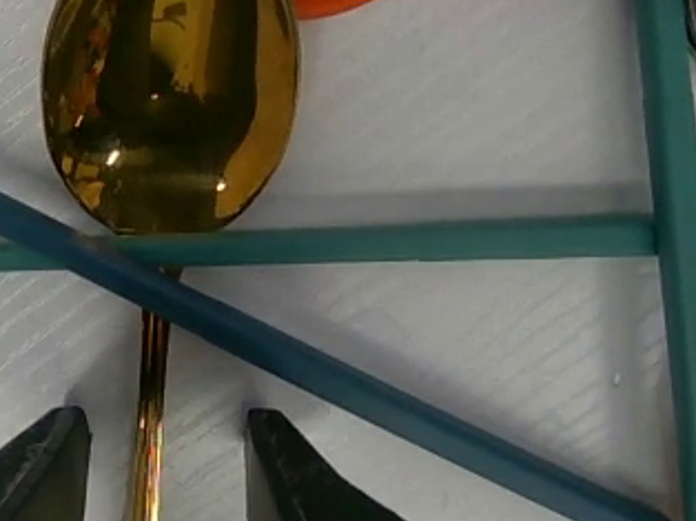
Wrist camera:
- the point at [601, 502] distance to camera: 16.4 centimeters
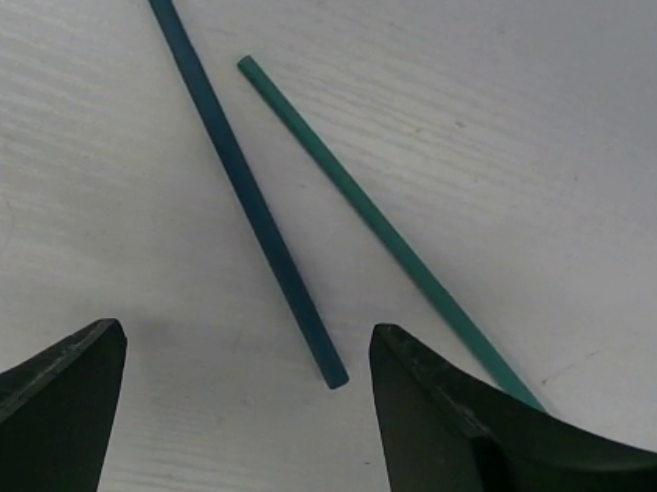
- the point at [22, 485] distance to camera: 8.7 centimeters
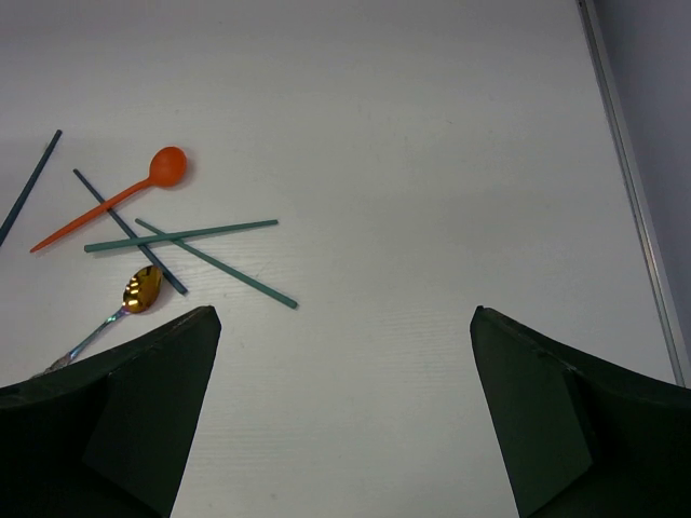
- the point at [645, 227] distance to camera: 44.2 centimeters
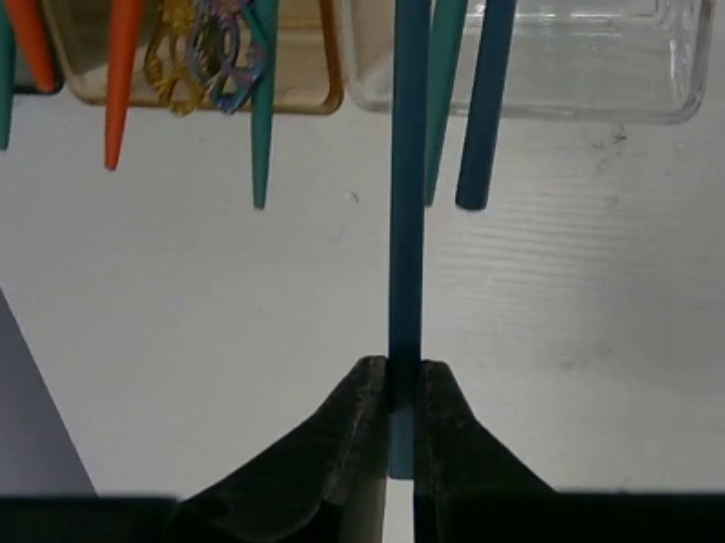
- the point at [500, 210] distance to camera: 24.4 centimeters
